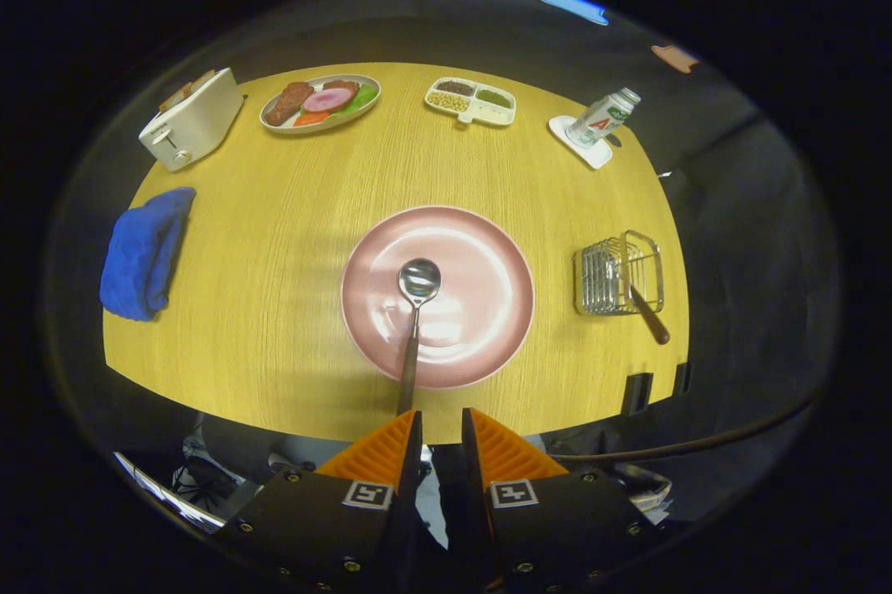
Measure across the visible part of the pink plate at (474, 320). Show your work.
Actual span ≈ 20.2 cm
Opposite edges: (341, 297), (533, 297)
Apparent span = 533 - 341 = 192 px
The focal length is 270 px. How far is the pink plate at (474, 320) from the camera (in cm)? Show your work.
Distance from the camera = focal length · actual span / apparent span = 270 · 20.2 / 192 = 28.4 cm
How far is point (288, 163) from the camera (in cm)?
27.4
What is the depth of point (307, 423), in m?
0.241
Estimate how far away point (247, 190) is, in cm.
25.7
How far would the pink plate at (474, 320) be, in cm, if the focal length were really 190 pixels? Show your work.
Distance from the camera = focal length · actual span / apparent span = 190 · 20.2 / 192 = 20.0 cm
